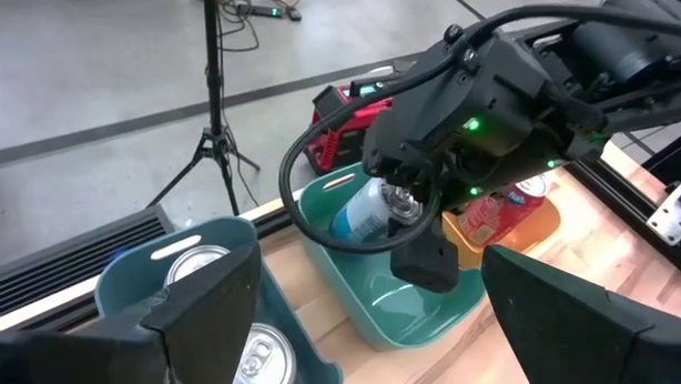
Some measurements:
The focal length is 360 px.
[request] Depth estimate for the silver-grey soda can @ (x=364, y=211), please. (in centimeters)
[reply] 36.2 cm
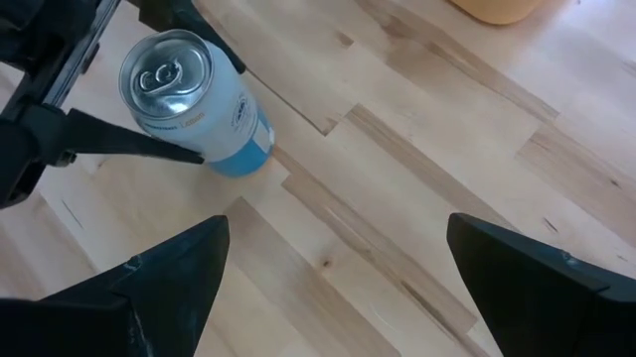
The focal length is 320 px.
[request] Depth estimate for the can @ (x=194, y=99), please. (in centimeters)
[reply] 18.0 cm
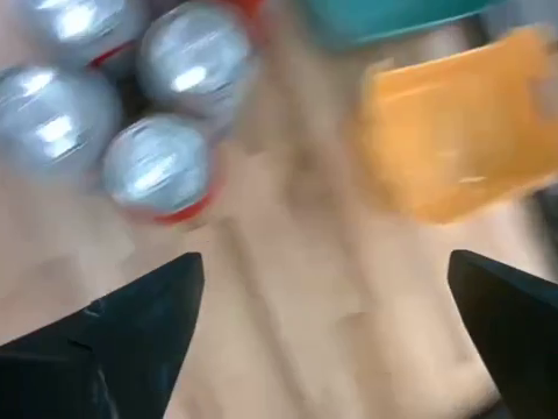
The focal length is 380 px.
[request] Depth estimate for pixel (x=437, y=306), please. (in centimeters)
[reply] 37.8 cm
